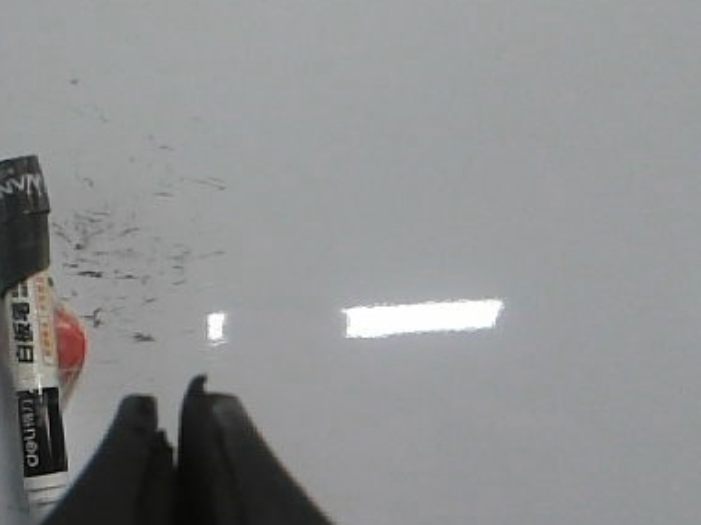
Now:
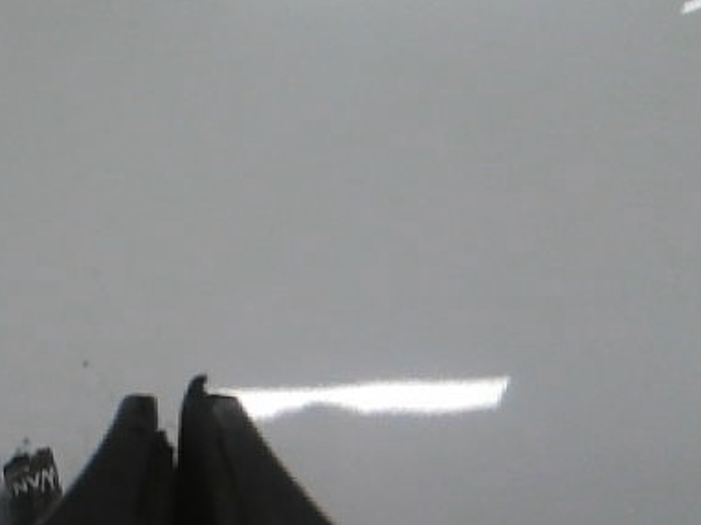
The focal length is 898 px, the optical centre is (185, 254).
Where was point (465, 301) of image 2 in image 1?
[474, 4]
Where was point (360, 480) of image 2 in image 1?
[355, 186]
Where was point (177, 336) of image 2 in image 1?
[160, 36]
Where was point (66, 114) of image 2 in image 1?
out of view
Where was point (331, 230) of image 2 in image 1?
out of view
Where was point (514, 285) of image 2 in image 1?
out of view
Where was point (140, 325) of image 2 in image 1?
[120, 23]
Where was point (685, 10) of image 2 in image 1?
out of view
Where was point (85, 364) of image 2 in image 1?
[60, 62]
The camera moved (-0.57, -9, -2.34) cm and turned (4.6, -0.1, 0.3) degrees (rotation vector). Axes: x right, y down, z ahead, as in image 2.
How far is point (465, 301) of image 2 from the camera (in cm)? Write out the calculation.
In image 1: (474, 4)
Lens distortion: small
Without the rotation = (474, 4) rotated by (-4.6, 0.1, -0.3) degrees = (469, 79)
Shift in y = 79 − 301 = -222 px
Pixels from centre = 79 − 254 = -175 px
Depth = (focal length × move down − pixels from centre × move ahead) / shift = (898 × (-9) − (-175) × (-2.34)) / (-222) = (-8082 − 409.5) / (-222) = -8491.5 / (-222) = 38.2 cm
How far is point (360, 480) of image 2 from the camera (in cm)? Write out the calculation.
In image 1: (355, 186)
Lens distortion: small
Without the rotation = (355, 186) rotated by (-4.6, 0.1, -0.3) degrees = (356, 257)
Shift in y = 257 − 480 = -223 px
Pixels from centre = 257 − 254 = 3 px
Depth = (focal length × move down − pixels from centre × move ahead) / shift = (898 × (-9) − 3 × (-2.34)) / (-223) = (-8082 − (-7.02)) / (-223) = -8074.98 / (-223) = 36.2 cm
